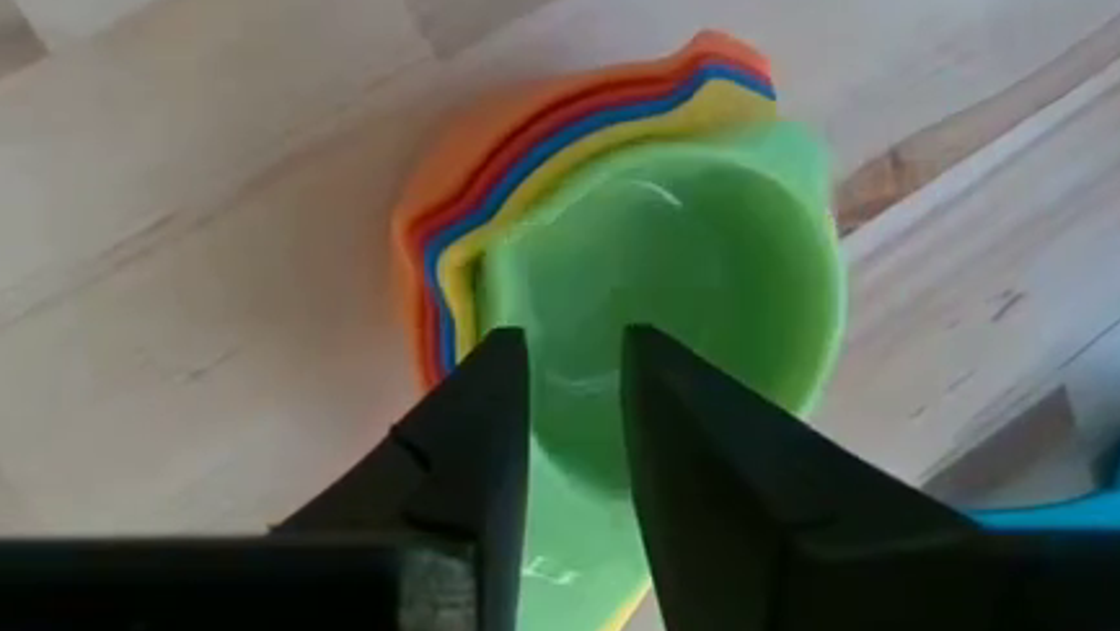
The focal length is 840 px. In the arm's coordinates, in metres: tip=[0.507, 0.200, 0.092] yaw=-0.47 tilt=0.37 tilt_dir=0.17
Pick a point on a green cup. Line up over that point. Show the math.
Green cup: pixel (678, 239)
Spot straight below the gripper: (515, 306)
Offset right in the picture ≈ 0.035 m
Offset up in the picture ≈ 0.008 m
Picture right, in the arm's axes = (cos(yaw), sin(yaw)) = (cos(-0.47), sin(-0.47)) = (0.892, -0.453)
Picture up, in the arm's axes = (-sin(yaw), cos(yaw)) = (0.453, 0.892)
Move = offset right * picture right + offset up * picture up = 0.035 * (0.892, -0.453) + 0.008 * (0.453, 0.892) = (0.035, -0.009) m
Goal = tip + move = (0.507, 0.200) + (0.035, -0.009) = (0.542, 0.191) m
Distance to move = sqrt(0.035^2 + (-0.009)^2) = 0.036 m
Already lined up (within 0.02 m)? 0.036 >= 0.02, so no
